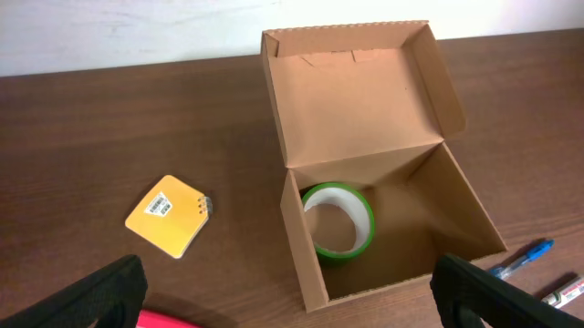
Is the yellow pack closest to the left or right edge of the photo? left
If an opening were sized for the yellow pack but the cardboard box at [370, 113] needed to pass through, would it be too wide or too narrow? too narrow
Would a sticker reading 'bigger of the pair' be misplaced if it went on the cardboard box at [370, 113] rather than the yellow pack? no
Held up as a printed transparency and seen from its reverse side, which side of the tape roll would the yellow pack be on, left or right? right
